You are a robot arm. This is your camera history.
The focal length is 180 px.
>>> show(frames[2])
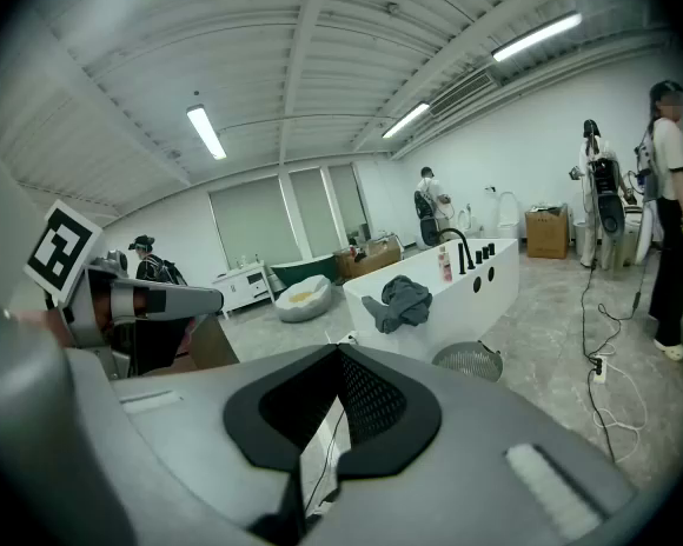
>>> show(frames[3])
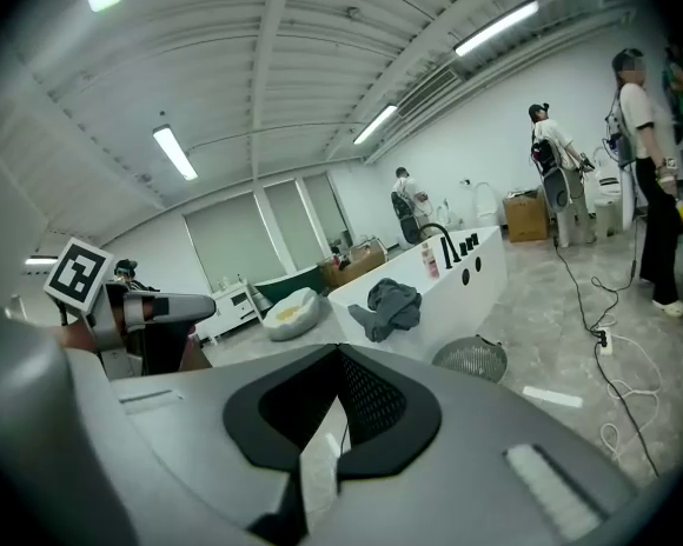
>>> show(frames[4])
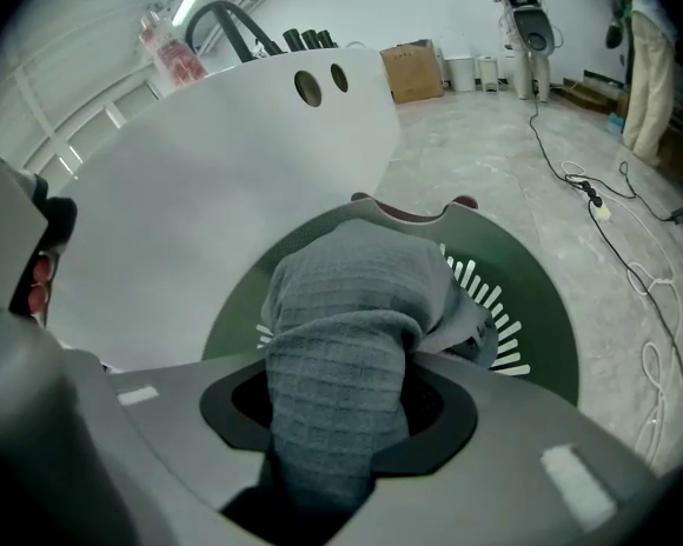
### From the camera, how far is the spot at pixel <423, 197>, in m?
0.58m

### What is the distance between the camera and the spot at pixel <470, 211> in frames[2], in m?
3.01m

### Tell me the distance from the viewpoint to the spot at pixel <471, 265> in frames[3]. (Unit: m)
1.02m

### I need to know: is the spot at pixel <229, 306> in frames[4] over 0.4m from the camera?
No

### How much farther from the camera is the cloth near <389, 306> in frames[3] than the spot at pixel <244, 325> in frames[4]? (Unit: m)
0.47m

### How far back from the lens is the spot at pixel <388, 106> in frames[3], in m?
2.03m

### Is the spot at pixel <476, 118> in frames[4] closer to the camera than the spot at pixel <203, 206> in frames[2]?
Yes

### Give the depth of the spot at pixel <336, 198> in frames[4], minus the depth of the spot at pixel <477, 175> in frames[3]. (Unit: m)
-1.98m

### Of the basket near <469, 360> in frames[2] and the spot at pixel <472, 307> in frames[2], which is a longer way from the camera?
The spot at pixel <472, 307> in frames[2]

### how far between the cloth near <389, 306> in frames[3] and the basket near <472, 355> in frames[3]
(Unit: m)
0.56m

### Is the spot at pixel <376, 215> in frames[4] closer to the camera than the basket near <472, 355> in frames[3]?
Yes

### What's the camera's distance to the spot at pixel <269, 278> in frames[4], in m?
0.23m

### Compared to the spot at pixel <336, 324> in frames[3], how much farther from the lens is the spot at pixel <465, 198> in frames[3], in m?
0.79m

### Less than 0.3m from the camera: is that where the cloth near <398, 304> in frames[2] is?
No

